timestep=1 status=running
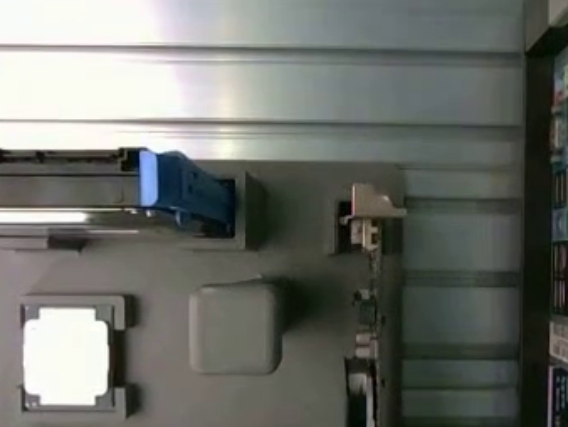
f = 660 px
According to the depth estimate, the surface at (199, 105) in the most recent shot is 36.9 cm from the camera.
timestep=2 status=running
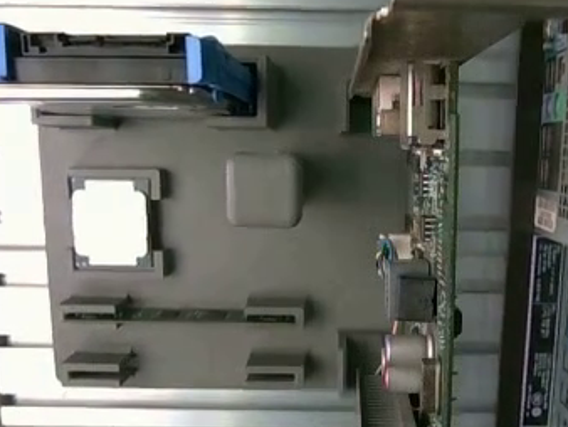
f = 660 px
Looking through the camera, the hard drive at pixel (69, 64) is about 25.7 cm away.
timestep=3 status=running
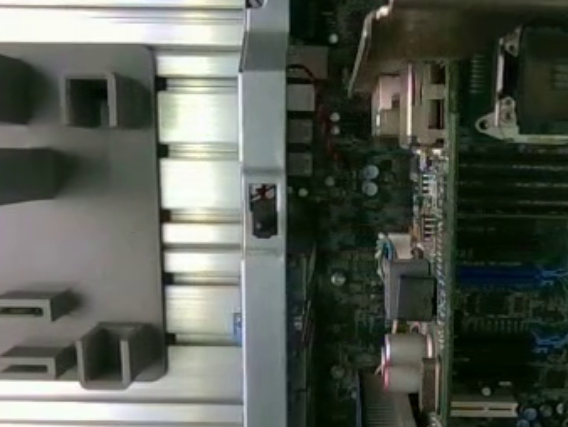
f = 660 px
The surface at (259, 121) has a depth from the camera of 24.3 cm.
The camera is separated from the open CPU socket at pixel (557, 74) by 37.1 cm.
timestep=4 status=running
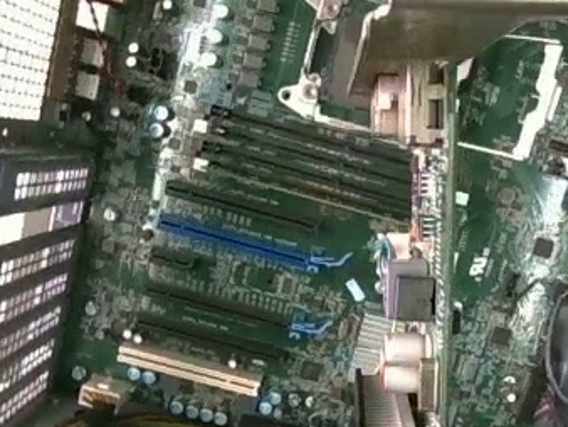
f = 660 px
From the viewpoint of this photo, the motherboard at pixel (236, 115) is 38.4 cm away.
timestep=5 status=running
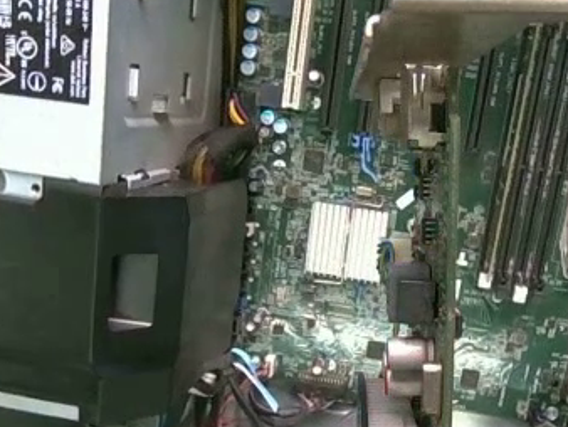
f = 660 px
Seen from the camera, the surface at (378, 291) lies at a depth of 38.2 cm.
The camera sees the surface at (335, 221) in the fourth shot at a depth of 38.7 cm.
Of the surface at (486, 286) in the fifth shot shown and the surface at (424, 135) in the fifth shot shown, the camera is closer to the surface at (424, 135) in the fifth shot shown.
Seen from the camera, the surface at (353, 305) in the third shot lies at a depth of 39.8 cm.
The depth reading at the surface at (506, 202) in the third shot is 38.0 cm.
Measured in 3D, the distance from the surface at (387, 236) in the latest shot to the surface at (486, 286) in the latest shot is 6.2 cm.
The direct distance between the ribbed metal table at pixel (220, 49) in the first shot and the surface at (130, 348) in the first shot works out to 16.7 cm.
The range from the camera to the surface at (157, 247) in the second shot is 41.2 cm.
